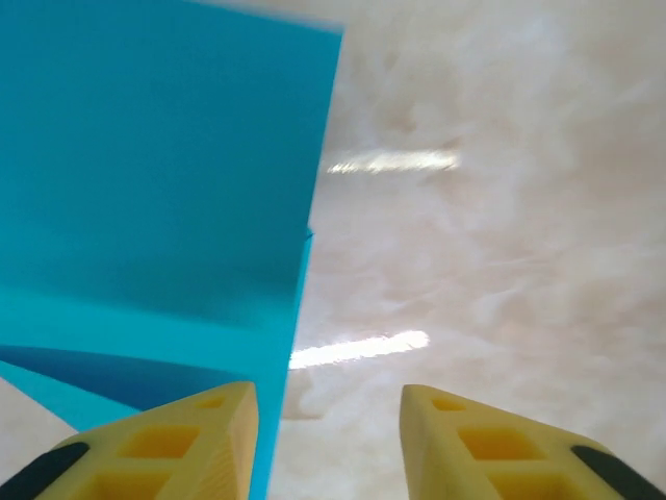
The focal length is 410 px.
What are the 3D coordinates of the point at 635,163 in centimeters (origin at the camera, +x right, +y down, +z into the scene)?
(12.5, -3.7, 16.4)

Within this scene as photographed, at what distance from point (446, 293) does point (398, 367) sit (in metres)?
0.035

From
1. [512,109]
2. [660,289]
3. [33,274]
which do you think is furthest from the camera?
[660,289]

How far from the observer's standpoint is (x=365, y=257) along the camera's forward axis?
0.145 m

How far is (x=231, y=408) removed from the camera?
0.077m

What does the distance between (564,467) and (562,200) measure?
0.127 meters

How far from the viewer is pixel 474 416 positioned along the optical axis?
7.4 centimetres

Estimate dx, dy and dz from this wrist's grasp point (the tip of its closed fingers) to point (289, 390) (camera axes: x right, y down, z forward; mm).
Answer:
(-14, 17, 59)

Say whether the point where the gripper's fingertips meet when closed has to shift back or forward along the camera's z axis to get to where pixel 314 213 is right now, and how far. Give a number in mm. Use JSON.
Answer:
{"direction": "forward", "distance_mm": 41}

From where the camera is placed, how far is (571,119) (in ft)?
0.491

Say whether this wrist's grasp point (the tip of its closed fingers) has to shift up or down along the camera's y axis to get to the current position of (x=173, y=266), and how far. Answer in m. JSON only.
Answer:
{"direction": "up", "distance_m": 0.030}

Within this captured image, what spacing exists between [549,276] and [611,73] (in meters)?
0.079

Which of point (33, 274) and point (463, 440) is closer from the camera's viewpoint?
point (463, 440)

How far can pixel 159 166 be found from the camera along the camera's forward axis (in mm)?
121

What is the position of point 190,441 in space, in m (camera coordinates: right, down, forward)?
(-0.024, 0.033, 0.071)

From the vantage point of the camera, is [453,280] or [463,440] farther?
[453,280]

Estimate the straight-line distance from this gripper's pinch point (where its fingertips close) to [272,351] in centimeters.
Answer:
5.7

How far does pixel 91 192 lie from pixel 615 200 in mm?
194

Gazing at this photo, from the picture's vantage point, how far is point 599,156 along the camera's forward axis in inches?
6.23

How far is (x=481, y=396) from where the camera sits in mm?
179

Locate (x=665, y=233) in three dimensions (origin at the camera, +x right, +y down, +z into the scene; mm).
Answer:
(151, -9, 180)

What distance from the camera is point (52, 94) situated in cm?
10.9

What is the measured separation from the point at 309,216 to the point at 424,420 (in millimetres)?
78

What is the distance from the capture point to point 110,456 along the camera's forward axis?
0.061 meters

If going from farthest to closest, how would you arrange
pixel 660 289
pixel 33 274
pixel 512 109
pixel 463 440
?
pixel 660 289
pixel 512 109
pixel 33 274
pixel 463 440

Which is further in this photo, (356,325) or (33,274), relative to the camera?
(356,325)

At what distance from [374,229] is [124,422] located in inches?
3.76
